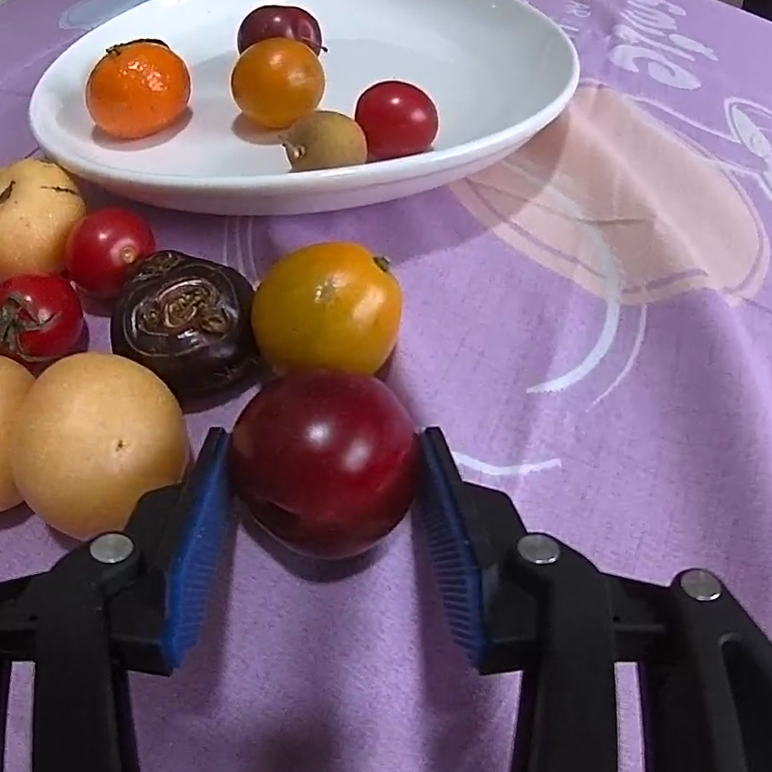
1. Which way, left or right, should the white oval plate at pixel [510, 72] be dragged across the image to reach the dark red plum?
left
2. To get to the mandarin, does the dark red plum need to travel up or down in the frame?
up
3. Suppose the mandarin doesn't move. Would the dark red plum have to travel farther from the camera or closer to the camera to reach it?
farther
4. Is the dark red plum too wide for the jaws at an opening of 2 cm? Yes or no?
Yes.
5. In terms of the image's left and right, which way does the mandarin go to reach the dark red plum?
right
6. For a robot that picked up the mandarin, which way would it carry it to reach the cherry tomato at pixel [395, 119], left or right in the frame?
right
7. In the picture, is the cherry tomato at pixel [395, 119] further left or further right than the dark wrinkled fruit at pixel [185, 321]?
right
